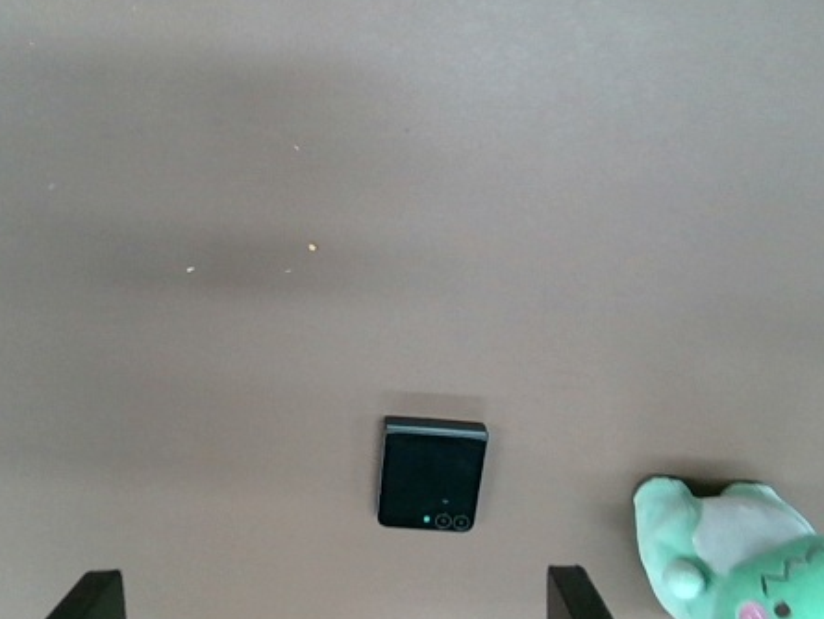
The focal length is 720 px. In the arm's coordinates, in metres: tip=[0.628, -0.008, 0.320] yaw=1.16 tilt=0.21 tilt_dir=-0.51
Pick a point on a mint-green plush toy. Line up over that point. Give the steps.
Mint-green plush toy: pixel (776, 597)
Spot straight below the gripper: (371, 257)
Offset right in the picture: about 0.217 m
Offset up in the picture: about -0.154 m
Picture right, in the arm's axes = (cos(yaw), sin(yaw)) = (cos(1.16), sin(1.16)) = (0.399, 0.917)
Picture up, in the arm's axes = (-sin(yaw), cos(yaw)) = (-0.917, 0.399)
Move = offset right * picture right + offset up * picture up = 0.217 * (0.399, 0.917) + (-0.154) * (-0.917, 0.399) = (0.228, 0.138) m
Target = tip + move = (0.628, -0.008) + (0.228, 0.138) = (0.856, 0.130) m
Length of the move = sqrt(0.228^2 + 0.138^2) = 0.267 m
Lined up to begin with (within 0.02 m)? 0.267 >= 0.02, so no
